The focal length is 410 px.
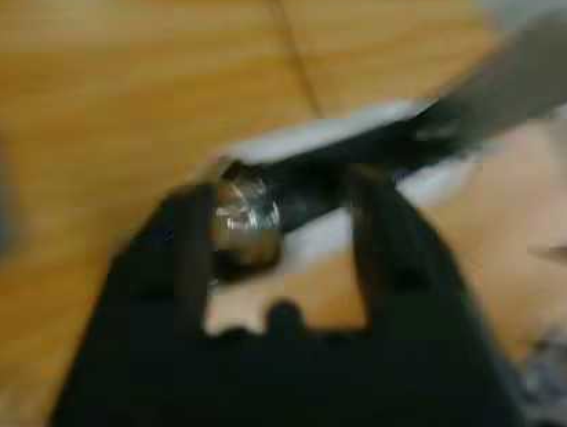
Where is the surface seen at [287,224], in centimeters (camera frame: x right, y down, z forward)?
(0.3, 0.7, 26.2)

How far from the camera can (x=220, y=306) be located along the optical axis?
0.447 metres

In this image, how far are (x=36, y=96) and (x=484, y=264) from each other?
2.335ft

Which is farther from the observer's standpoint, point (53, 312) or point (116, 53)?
point (116, 53)

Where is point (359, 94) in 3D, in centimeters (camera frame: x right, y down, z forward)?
(12.4, -19.3, 67.1)

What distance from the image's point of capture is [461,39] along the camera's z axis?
90.3cm

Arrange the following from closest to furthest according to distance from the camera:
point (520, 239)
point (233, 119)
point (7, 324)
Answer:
point (7, 324) → point (233, 119) → point (520, 239)

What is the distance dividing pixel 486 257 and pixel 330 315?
0.370 meters

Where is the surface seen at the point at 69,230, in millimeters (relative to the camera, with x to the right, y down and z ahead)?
(-206, 16, 388)

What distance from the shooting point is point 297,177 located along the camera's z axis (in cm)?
27.7

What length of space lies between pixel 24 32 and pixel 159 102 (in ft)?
0.480

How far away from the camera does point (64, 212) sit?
38.8 cm

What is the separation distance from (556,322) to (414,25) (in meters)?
0.640

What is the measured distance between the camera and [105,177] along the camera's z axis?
0.417m

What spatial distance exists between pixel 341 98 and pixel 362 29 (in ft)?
0.550

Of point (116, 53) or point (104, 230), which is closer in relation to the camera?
point (104, 230)

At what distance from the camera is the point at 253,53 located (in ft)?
1.866

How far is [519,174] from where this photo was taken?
0.872 m

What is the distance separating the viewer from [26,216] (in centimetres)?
37.1

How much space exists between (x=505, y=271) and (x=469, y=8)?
618 mm

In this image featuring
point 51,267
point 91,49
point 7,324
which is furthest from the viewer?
point 91,49

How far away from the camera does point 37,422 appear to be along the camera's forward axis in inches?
13.36
